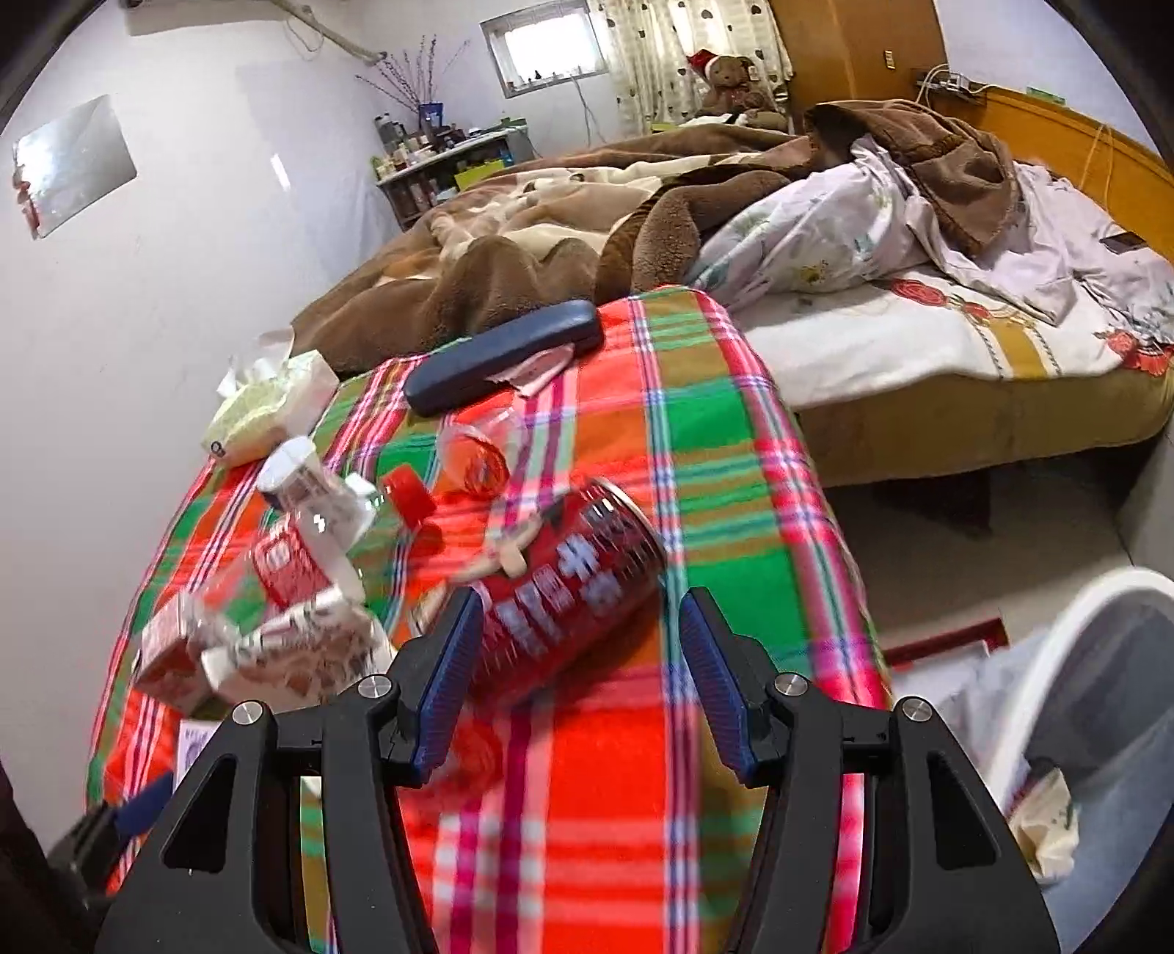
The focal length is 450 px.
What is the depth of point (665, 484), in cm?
20.7
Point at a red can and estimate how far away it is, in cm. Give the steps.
Position in the image: (572, 571)
Edges: (503, 538), (586, 649)
Span in the image = √((586 - 503)² + (649 - 538)²) = 139 px
Physical span ≈ 4.6 cm
Distance = focal length × physical span / span in the image = 450 × 4.6 / 139 = 14.9 cm
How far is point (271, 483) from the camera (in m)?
0.204
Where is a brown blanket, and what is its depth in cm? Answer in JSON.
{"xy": [588, 227], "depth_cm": 60.1}
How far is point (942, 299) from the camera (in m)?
0.418
